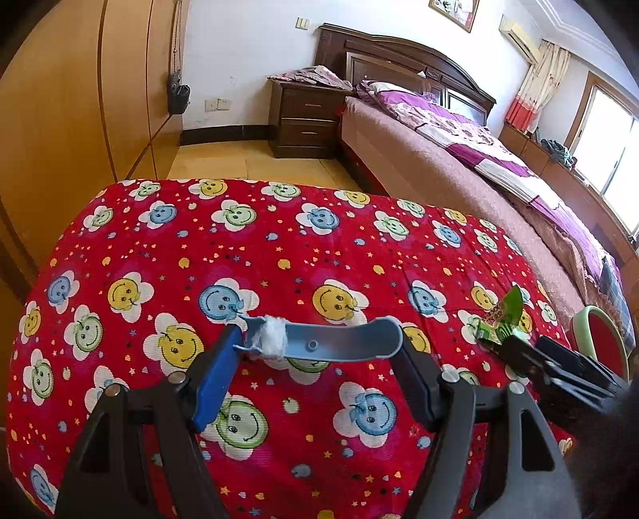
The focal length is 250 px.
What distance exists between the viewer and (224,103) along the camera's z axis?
4.439ft

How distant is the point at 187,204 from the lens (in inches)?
7.89

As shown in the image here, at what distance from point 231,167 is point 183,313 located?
141.8 centimetres

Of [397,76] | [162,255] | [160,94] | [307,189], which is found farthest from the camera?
[397,76]

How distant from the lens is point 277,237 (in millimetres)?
192

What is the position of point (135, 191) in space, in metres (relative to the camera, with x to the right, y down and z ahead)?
(-0.193, -0.077, 0.201)

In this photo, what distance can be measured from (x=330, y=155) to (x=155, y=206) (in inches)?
61.32

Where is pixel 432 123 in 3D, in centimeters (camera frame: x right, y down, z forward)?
(68.6, -82.9, 116.0)

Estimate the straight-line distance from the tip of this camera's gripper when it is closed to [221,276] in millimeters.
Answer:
74

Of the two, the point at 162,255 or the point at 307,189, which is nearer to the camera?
the point at 162,255

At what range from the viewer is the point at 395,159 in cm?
101.3

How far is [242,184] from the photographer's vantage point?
23.4cm

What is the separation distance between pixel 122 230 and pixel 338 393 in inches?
8.41

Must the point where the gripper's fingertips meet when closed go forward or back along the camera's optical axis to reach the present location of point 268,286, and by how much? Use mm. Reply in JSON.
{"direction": "forward", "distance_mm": 30}

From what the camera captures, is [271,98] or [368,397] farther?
[271,98]

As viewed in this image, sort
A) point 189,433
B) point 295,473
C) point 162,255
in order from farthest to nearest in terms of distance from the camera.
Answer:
1. point 162,255
2. point 295,473
3. point 189,433

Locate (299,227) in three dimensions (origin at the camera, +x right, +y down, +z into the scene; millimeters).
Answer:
(-14, -30, 203)

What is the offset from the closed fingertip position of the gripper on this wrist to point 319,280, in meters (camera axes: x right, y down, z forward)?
(0.002, -0.023, 0.041)

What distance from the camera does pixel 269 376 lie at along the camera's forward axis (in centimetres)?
12.1

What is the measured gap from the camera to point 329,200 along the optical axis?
23.8 cm

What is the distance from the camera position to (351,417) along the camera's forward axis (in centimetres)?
11.3

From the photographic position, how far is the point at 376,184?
1.199m

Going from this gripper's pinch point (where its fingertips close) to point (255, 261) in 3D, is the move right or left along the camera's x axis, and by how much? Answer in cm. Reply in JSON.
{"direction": "left", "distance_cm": 4.3}

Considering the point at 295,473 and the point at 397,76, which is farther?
the point at 397,76

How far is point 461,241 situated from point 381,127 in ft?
3.484

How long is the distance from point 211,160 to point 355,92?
1059 mm

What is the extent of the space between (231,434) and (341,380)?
0.221 ft
